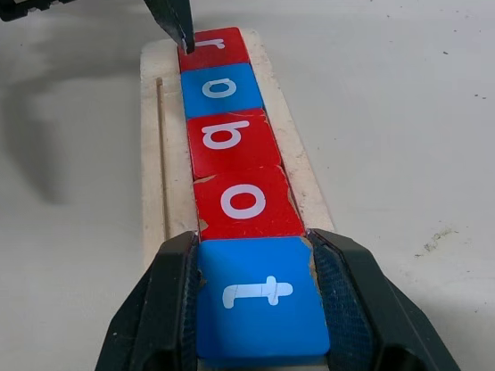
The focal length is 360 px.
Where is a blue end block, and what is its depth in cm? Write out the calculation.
Position in the image: (260, 306)
Edges: (259, 239), (264, 364)
Size in pixels = sqrt((264 - 259)**2 + (364 - 239)**2) = 125 px
Real size ~ 3.1 cm
Depth = focal length * real size / size in pixels = 360 * 3.1 / 125 = 8.9 cm
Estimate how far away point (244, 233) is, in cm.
10.4
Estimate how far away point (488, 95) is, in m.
0.156
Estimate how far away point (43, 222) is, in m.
0.127
